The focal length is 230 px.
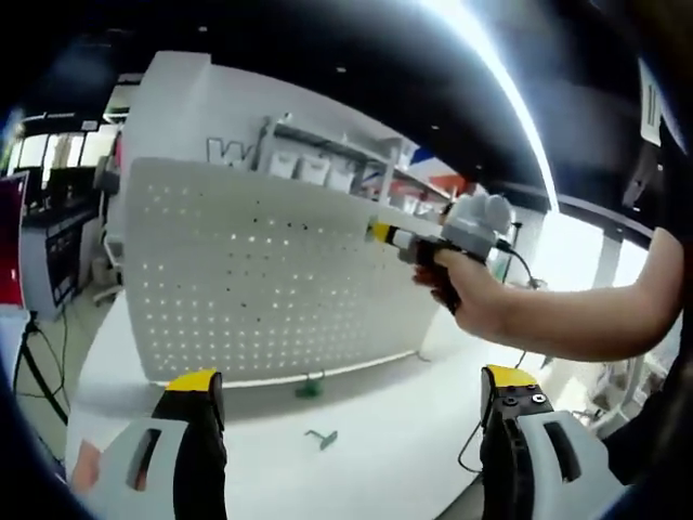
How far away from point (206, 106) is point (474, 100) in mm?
3146

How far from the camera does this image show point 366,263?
1.381 ft

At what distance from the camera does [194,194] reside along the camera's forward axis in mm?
231

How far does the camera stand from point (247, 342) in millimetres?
342

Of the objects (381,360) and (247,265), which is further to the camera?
(381,360)

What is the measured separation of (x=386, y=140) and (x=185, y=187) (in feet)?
10.370

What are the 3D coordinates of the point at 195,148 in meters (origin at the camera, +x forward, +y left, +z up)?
(1.886, 1.704, 1.281)

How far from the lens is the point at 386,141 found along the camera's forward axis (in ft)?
9.297

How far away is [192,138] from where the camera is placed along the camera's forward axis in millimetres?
1803

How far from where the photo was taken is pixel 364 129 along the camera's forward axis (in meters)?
2.845

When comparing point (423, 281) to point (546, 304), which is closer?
point (546, 304)

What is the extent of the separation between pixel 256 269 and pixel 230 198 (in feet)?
0.350

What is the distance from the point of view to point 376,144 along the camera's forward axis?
9.750 ft

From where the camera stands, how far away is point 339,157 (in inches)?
111.11

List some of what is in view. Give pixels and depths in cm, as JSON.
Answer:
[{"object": "white table", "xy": [401, 433], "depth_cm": 33.8}, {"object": "white pegboard mounting plate", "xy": [260, 271], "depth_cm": 31.7}]

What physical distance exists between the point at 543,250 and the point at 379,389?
5.610 m

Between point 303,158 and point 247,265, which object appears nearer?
point 247,265

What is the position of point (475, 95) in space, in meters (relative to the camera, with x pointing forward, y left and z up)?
(1.882, -1.507, 2.017)
